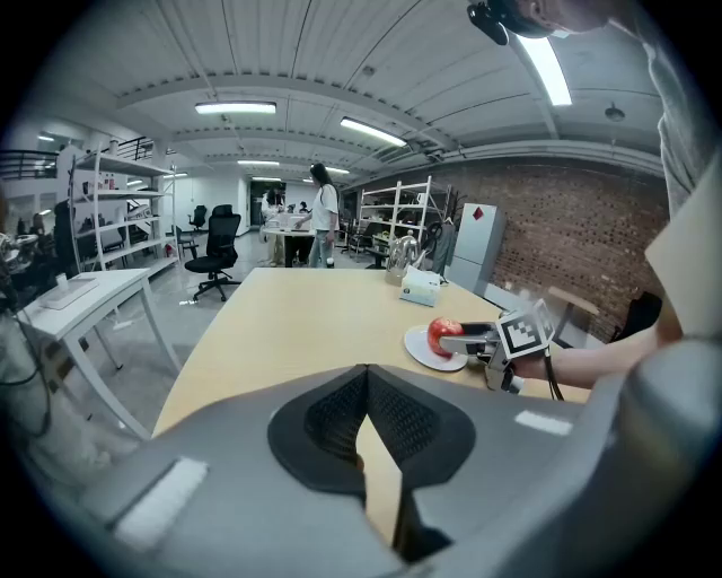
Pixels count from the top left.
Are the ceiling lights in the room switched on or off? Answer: Switched on
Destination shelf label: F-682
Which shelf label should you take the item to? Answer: F-682
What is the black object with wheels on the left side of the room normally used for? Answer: It is an office chair, used for sitting at a desk.
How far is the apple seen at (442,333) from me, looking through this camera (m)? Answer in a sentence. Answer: The distance between the lens and the apple seen at (442,333) is 0.32 meters.
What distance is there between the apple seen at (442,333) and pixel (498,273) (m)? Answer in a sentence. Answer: The vector from the apple seen at (442,333) to pixel (498,273) has a length of 2.94 meters.
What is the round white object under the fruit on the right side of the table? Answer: It is a white plate.
